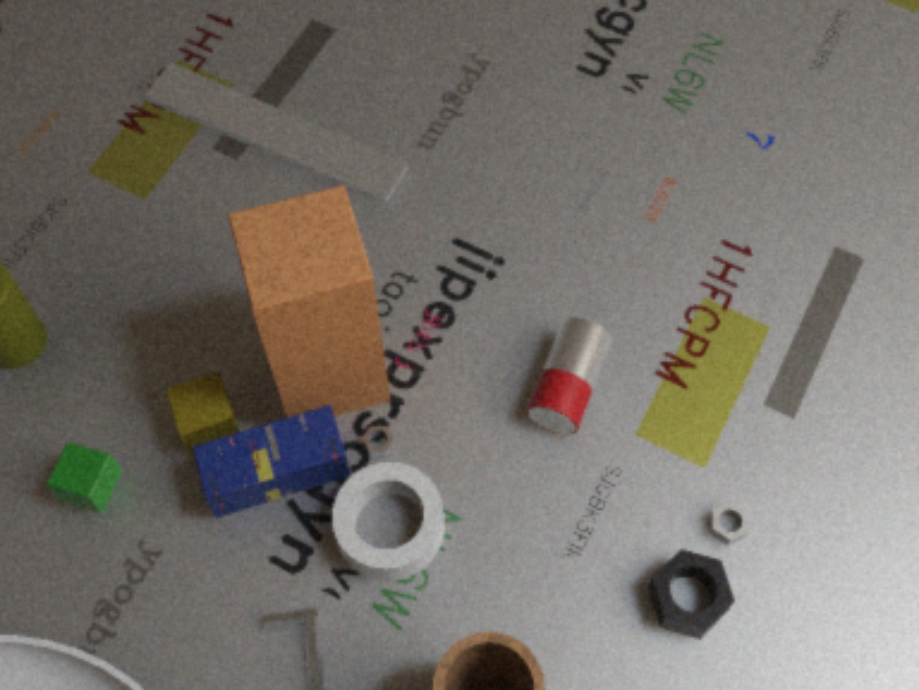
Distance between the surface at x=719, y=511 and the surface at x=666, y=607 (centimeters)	5.5 centimetres
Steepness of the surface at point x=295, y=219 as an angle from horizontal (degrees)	0 degrees
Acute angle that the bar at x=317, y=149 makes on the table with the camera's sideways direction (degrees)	27 degrees
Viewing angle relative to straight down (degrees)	26 degrees
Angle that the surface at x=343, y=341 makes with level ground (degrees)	90 degrees
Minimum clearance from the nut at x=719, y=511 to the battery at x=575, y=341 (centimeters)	7.2 centimetres
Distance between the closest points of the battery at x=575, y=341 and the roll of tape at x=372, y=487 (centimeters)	5.7 centimetres
